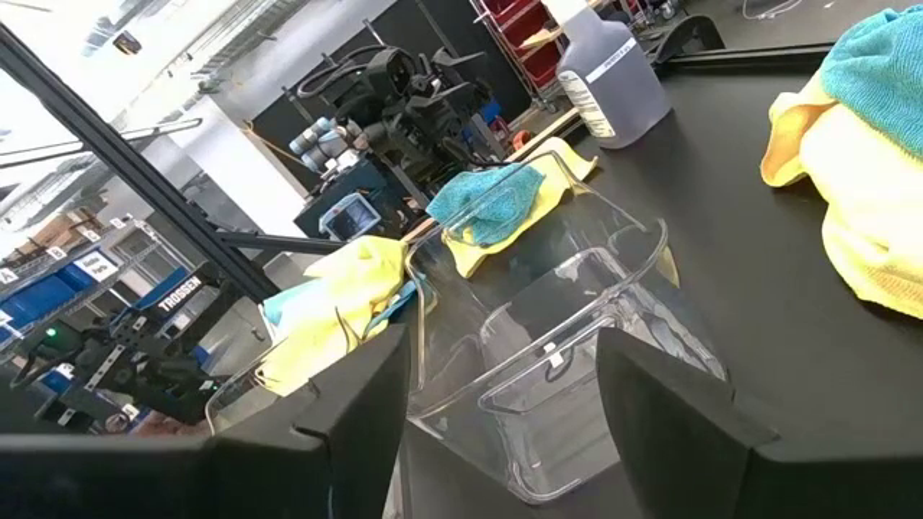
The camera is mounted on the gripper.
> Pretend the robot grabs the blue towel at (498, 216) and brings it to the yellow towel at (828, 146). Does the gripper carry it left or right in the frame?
right
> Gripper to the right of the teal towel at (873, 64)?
no
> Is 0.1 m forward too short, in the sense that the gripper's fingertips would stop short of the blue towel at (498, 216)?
yes
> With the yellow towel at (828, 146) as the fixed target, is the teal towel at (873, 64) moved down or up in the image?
down
